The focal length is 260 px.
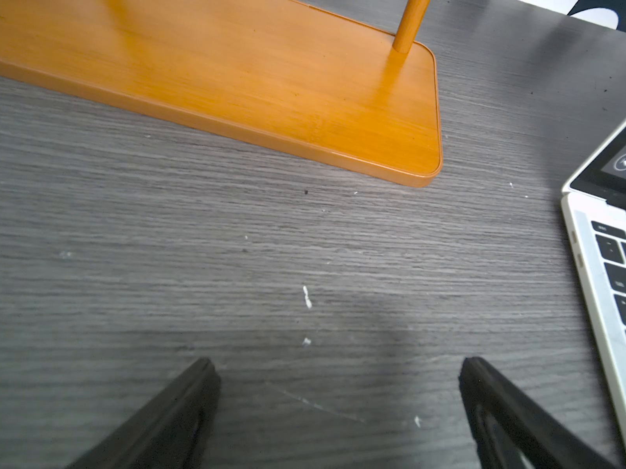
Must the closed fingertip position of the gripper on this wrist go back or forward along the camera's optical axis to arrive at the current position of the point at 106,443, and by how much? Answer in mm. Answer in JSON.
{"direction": "back", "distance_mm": 31}

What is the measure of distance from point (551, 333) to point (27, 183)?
10.28 inches

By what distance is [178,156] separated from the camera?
0.14m

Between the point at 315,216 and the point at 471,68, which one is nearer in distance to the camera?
the point at 315,216

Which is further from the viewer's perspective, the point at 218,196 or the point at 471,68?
the point at 471,68

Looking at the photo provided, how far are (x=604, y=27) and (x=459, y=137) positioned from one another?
1.372ft

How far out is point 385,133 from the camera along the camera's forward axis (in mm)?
158

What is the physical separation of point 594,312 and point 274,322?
172mm

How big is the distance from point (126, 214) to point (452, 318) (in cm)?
16.1

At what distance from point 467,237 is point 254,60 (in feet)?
0.54

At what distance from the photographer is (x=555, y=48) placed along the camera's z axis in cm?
27.7

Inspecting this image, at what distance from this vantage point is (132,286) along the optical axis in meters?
0.12

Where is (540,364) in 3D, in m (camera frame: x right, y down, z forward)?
(0.113, 0.061, 0.124)

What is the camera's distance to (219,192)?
0.447 ft

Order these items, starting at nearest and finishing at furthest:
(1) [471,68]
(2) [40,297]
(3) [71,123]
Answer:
(2) [40,297], (3) [71,123], (1) [471,68]

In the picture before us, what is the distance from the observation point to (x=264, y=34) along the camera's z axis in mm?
176

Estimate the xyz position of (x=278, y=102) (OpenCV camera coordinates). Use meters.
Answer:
(-0.020, -0.073, 0.154)

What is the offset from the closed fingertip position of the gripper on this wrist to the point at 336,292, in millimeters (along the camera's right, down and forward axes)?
(4, -22, 29)

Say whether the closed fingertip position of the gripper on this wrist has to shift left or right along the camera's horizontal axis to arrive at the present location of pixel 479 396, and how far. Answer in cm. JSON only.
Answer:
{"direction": "right", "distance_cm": 4.7}

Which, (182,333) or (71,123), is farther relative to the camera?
(71,123)

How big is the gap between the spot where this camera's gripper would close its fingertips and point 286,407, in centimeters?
2.5

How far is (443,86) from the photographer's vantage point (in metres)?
0.20

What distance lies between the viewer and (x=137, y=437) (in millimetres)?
69

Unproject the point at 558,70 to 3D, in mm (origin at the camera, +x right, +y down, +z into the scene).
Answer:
(263, -164, 253)

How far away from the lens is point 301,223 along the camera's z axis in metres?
0.14

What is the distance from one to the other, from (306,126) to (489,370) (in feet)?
0.44

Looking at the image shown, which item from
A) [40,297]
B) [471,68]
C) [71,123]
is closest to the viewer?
[40,297]
